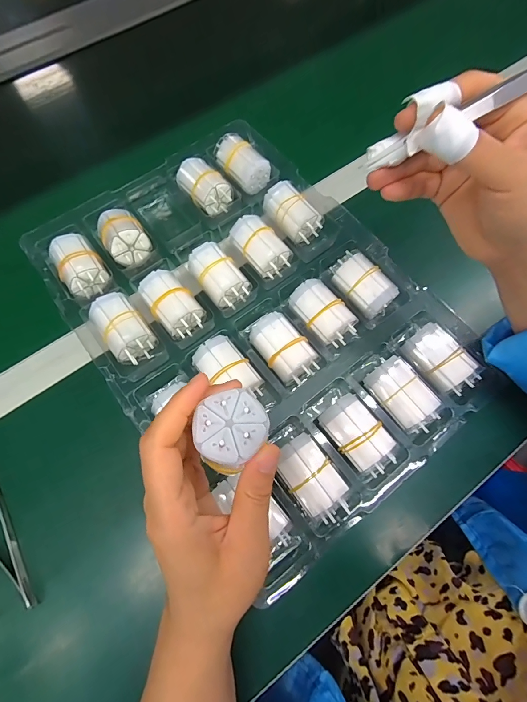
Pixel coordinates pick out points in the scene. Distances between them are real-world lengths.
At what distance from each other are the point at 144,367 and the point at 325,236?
23.3 centimetres

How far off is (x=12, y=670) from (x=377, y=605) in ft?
1.09

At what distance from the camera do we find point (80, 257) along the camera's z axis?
0.33 metres

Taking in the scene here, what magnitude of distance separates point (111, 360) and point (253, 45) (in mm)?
1783

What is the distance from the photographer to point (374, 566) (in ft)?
1.32

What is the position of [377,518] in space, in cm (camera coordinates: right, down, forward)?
(14.1, 20.8, 42.3)

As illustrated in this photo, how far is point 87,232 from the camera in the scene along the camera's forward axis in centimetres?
36.0

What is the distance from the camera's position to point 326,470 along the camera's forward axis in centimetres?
26.1

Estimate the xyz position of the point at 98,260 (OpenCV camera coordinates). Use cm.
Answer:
(-16.4, -9.0, 33.9)

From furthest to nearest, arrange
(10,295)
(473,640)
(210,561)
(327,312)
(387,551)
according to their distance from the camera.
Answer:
1. (10,295)
2. (387,551)
3. (327,312)
4. (473,640)
5. (210,561)

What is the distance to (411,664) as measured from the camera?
21.3cm

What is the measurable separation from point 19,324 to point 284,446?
0.41 metres

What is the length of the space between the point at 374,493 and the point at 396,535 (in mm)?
197

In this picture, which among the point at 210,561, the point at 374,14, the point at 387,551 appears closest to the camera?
the point at 210,561

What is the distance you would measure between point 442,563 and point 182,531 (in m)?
0.22

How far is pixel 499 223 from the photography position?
206mm

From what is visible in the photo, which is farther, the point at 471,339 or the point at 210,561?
the point at 471,339

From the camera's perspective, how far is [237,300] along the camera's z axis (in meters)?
0.34

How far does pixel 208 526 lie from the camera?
17.2 centimetres

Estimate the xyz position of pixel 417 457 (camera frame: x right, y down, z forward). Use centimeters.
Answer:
(12.4, 8.5, 27.4)

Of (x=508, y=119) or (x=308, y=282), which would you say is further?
(x=308, y=282)

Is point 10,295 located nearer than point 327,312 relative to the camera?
No

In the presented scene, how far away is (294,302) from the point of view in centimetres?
31.6
